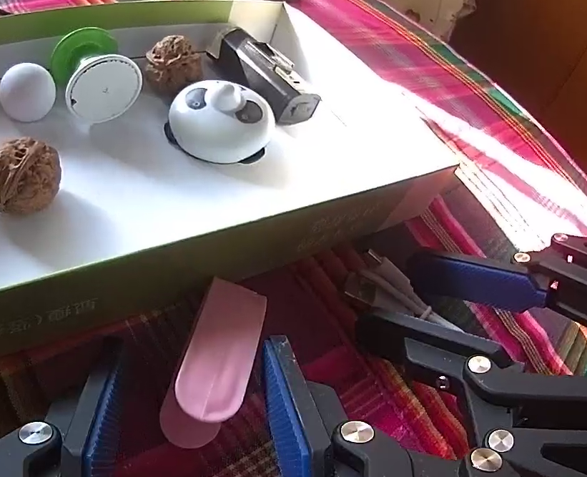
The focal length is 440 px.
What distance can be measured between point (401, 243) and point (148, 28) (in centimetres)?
16.4

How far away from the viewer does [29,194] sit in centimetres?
12.0

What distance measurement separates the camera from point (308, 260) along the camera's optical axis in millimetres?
169

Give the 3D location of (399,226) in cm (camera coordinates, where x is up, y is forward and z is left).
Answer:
(0.5, 20.2, -5.0)

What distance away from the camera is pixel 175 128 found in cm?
17.6

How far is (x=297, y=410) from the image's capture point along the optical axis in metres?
0.088

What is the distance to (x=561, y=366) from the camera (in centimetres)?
19.0

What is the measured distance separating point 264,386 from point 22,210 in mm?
95

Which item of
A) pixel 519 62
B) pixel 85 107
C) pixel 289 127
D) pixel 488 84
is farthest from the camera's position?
pixel 519 62

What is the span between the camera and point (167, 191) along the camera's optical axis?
16.4cm

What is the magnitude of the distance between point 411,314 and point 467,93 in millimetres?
268

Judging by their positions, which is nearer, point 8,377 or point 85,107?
point 8,377

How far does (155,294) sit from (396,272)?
90 mm

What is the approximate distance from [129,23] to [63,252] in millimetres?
130

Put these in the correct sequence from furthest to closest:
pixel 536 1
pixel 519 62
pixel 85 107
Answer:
pixel 519 62 > pixel 536 1 > pixel 85 107

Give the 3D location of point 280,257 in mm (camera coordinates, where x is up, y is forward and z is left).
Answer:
(-7, 151, 4)

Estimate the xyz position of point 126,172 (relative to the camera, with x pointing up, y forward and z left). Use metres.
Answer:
(0.026, 0.162, 0.065)

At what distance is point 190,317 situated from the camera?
136 millimetres

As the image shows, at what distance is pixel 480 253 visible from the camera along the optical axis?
0.710 feet

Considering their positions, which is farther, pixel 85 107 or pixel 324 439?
pixel 85 107

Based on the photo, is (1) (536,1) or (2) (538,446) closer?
(2) (538,446)

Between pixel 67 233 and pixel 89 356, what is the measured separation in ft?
0.149

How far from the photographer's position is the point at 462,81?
0.369 metres
